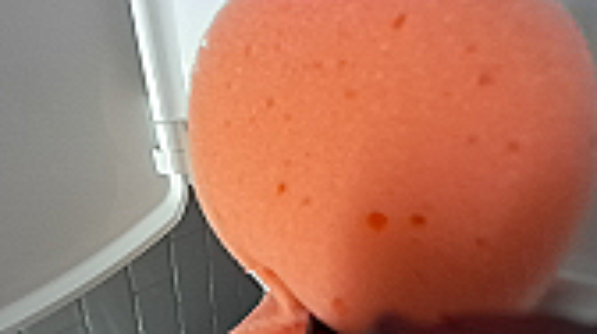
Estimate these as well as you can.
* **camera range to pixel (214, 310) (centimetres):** 74
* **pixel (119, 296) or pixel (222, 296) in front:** pixel (119, 296)
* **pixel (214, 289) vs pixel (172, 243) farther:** pixel (214, 289)
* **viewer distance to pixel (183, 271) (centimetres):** 65
